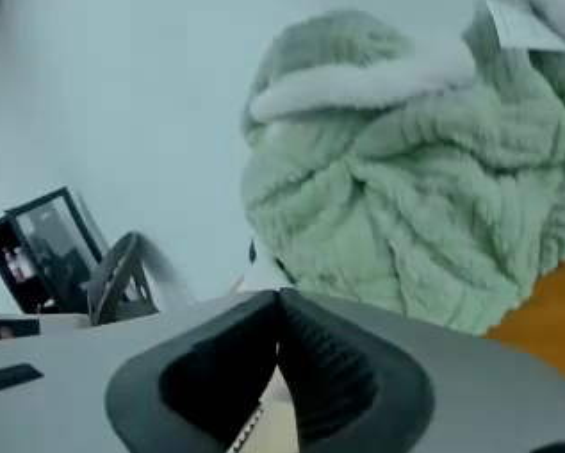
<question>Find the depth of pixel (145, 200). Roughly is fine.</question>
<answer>approx. 100 centimeters</answer>
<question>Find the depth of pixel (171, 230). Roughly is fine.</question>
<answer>approx. 101 centimeters</answer>
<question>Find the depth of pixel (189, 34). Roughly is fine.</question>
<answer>approx. 51 centimeters</answer>
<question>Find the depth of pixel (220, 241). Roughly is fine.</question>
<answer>approx. 92 centimeters</answer>
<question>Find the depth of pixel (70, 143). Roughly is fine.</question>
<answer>approx. 111 centimeters</answer>
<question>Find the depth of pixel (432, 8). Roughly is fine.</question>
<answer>approx. 28 centimeters</answer>
